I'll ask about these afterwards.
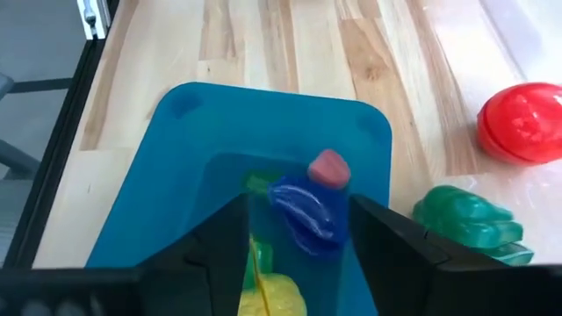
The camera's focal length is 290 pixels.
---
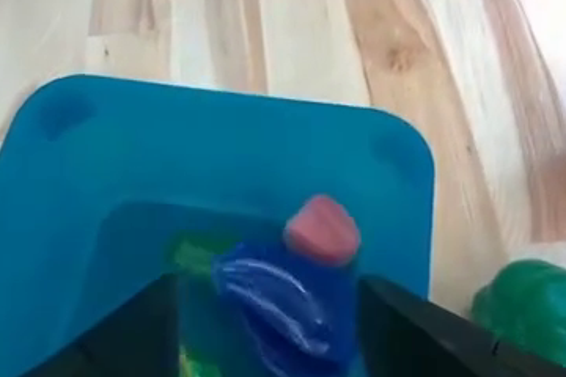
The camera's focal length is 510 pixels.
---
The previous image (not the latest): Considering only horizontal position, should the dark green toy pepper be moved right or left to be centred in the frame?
Left.
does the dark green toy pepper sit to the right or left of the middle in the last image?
Right.
